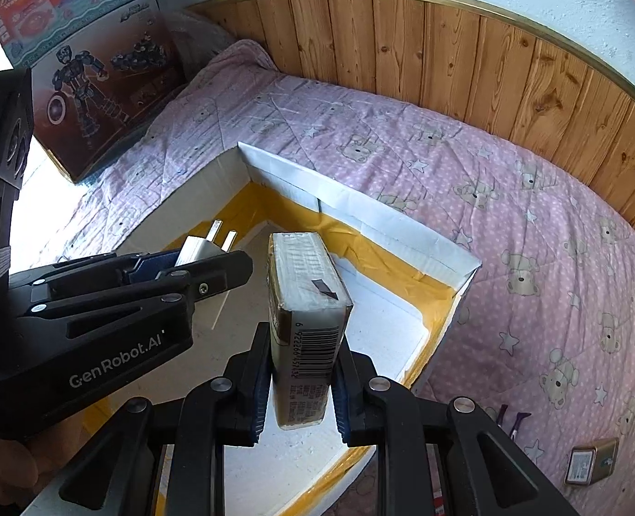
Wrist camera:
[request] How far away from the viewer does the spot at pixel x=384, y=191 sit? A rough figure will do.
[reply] approximately 34 cm
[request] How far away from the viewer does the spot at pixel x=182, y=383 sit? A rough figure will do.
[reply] approximately 24 cm
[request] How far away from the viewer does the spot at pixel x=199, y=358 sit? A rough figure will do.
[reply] approximately 25 cm
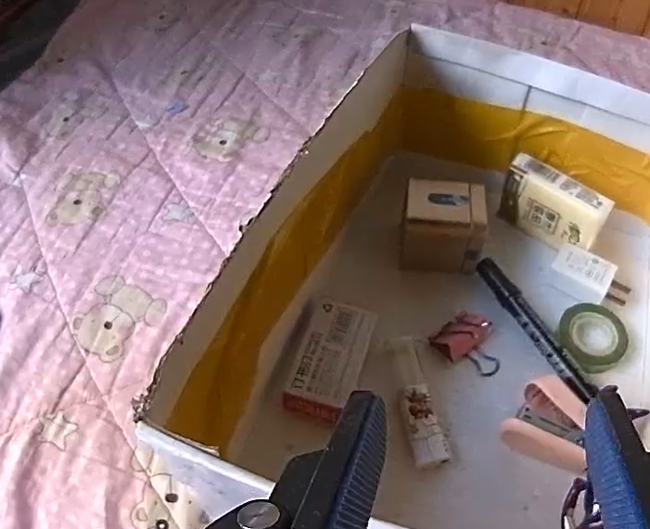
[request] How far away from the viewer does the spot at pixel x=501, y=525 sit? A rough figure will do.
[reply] approximately 27 cm
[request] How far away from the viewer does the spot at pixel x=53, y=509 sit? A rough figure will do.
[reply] approximately 28 cm
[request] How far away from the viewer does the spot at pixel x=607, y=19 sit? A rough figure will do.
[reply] approximately 61 cm
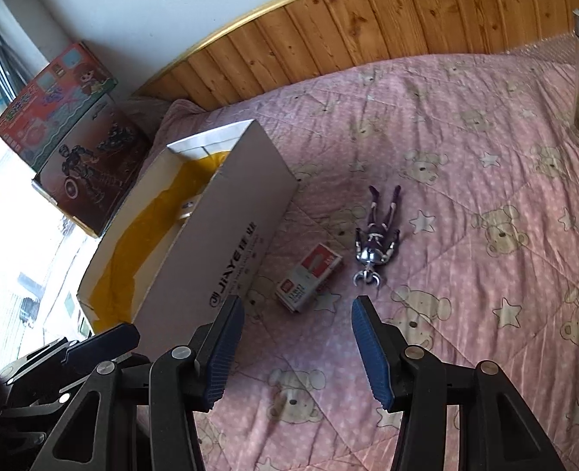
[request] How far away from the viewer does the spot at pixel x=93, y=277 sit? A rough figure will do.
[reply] approximately 33 cm
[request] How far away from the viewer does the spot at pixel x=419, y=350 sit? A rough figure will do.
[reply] approximately 8 cm
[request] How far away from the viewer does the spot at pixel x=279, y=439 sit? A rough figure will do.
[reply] approximately 19 cm
